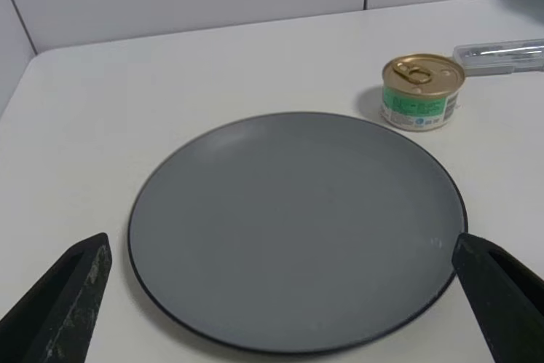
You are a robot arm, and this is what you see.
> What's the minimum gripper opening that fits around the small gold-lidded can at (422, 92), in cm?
5.7 centimetres.
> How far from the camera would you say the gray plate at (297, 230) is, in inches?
12.9 inches.
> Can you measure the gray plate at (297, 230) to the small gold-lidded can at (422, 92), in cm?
15.7 centimetres.
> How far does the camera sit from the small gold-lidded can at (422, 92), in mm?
368 millimetres.
